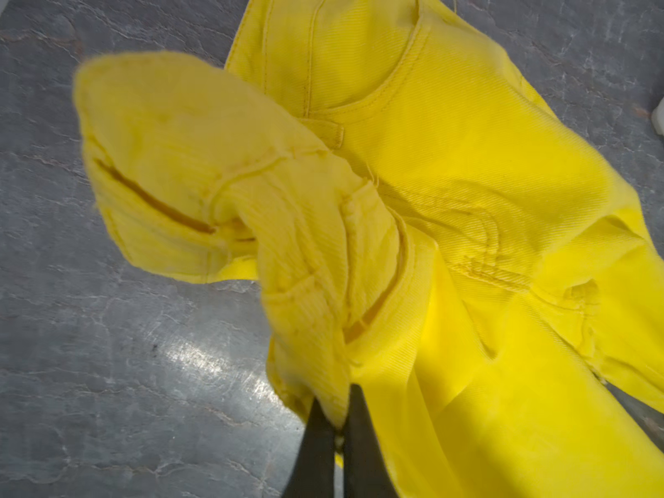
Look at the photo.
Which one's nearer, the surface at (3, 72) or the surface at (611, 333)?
surface at (3, 72)
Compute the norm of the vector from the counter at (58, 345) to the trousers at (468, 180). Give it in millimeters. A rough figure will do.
278
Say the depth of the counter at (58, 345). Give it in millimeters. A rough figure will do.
171
